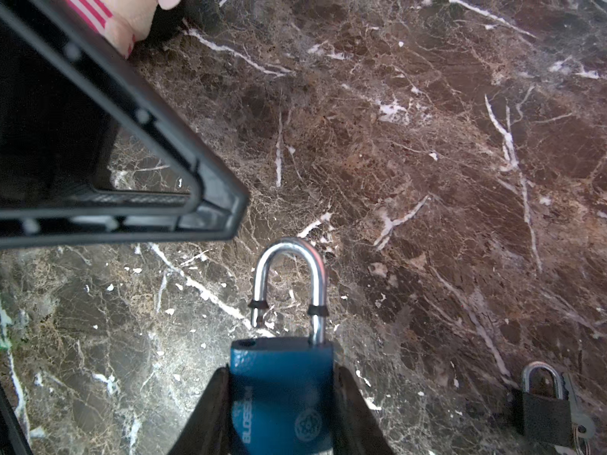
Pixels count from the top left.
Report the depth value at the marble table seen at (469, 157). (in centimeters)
27.0
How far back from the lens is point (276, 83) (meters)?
0.300
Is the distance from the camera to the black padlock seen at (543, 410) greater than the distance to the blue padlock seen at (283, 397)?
Yes
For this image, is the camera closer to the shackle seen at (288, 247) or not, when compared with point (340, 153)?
Yes
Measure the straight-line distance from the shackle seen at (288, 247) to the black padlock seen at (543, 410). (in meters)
0.237
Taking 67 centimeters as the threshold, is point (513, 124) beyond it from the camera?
No
